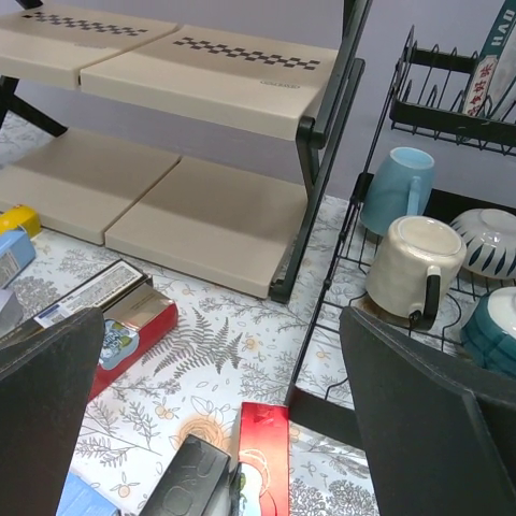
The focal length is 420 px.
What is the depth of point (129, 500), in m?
0.346
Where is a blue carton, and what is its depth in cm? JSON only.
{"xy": [10, 253], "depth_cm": 50.8}
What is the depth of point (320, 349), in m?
0.470
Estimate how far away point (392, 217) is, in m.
0.563
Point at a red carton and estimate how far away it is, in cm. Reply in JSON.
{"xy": [262, 434], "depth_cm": 34.6}
